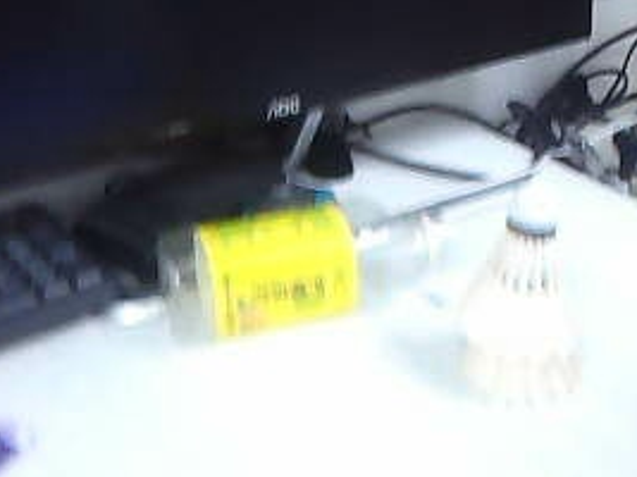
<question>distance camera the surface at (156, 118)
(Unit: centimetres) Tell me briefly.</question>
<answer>The camera is separated from the surface at (156, 118) by 65.5 centimetres.</answer>
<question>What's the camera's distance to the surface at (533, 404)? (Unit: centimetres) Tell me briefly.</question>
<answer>The surface at (533, 404) sits 56.6 centimetres from the camera.</answer>
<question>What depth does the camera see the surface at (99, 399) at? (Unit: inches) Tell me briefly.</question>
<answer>Seen from the camera, the surface at (99, 399) lies at a depth of 23.1 inches.</answer>
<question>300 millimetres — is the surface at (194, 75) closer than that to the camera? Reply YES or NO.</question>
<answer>NO</answer>
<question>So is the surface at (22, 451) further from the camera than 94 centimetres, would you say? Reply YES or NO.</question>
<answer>NO</answer>
